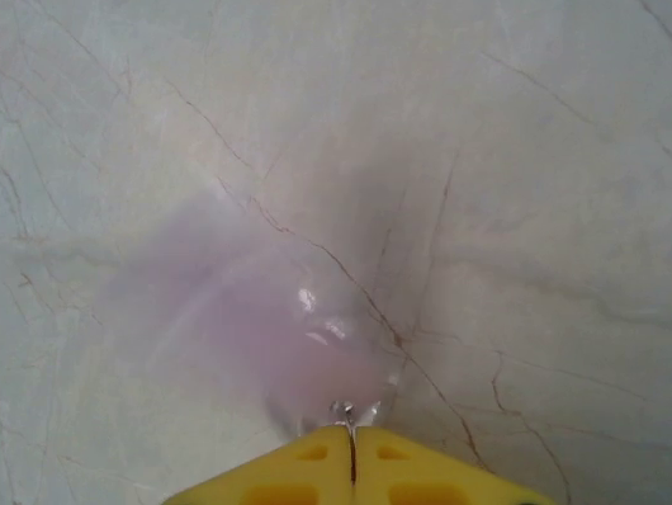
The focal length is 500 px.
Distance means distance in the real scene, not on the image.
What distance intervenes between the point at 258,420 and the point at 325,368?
0.020 metres

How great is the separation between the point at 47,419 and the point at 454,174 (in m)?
0.129

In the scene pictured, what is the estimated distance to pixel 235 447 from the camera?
0.109 metres

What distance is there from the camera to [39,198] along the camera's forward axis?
146 millimetres

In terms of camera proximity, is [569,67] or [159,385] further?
[159,385]

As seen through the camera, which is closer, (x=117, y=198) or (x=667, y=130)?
(x=667, y=130)

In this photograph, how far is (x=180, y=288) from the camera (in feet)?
0.393

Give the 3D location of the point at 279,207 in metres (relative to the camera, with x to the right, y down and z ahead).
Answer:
(-0.012, -0.010, 0.108)

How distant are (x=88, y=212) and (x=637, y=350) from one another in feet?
0.434

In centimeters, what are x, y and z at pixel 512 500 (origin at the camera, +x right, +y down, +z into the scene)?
(2.3, 3.2, 6.3)

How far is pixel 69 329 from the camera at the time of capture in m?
0.137

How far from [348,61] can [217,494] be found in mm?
83

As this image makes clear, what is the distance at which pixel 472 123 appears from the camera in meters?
0.091

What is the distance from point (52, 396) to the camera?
5.47 inches

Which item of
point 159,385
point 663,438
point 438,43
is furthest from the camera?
point 159,385

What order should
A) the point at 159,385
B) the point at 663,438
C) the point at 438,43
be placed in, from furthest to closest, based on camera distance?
the point at 159,385 → the point at 438,43 → the point at 663,438

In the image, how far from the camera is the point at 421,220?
94mm

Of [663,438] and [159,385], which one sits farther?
[159,385]

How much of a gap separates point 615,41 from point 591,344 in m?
0.050

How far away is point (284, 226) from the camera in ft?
0.352

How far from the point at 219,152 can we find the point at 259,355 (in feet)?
0.156

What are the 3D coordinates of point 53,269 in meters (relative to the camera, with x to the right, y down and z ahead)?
(-0.080, 0.005, 0.142)

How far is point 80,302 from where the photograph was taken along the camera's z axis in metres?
0.136
